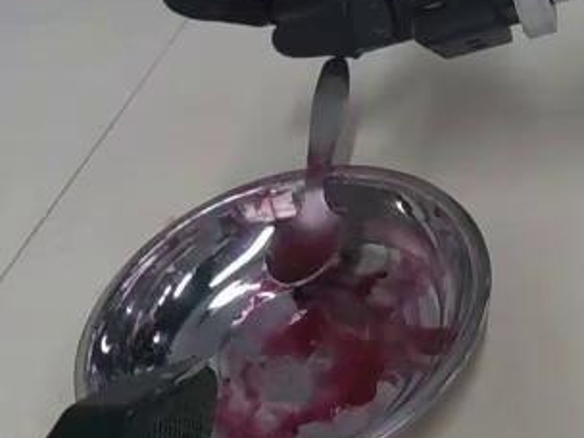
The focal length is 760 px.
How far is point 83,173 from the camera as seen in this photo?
413 millimetres

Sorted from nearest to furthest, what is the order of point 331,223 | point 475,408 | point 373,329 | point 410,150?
point 475,408
point 373,329
point 331,223
point 410,150

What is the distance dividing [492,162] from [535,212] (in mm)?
37

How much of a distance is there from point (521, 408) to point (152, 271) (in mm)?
141

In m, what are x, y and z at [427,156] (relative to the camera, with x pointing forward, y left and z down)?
(0.327, -0.057, -0.026)

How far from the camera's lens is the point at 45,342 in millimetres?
316

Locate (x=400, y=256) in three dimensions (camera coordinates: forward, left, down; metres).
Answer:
(0.273, -0.038, 0.014)

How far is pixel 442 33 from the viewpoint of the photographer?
262 millimetres

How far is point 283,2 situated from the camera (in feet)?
0.854

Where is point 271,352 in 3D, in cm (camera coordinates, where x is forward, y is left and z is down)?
(26.5, 0.7, 4.6)

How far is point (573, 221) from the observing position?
0.884 feet

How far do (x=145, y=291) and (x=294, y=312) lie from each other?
5.4 centimetres

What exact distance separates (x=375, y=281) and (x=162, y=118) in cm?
20.1

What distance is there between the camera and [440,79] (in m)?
0.368

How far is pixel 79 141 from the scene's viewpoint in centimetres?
44.0

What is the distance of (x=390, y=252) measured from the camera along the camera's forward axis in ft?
0.906

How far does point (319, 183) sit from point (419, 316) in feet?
0.221

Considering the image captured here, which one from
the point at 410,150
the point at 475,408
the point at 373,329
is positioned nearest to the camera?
the point at 475,408

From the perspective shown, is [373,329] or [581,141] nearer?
[373,329]

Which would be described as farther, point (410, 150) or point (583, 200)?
point (410, 150)

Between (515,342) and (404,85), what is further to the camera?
(404,85)

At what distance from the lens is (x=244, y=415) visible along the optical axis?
249mm
